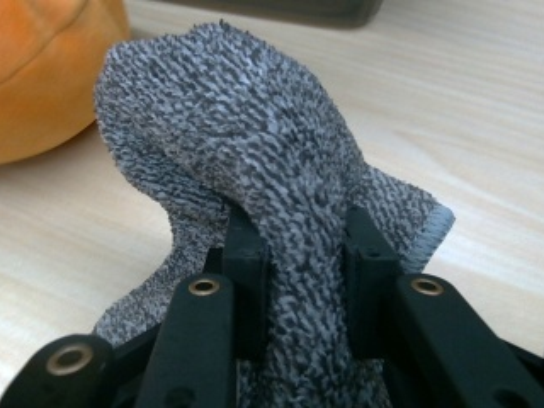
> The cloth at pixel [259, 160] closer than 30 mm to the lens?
no
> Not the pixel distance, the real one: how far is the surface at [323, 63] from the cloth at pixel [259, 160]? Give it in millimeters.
184 mm
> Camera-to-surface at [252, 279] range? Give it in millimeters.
72 mm
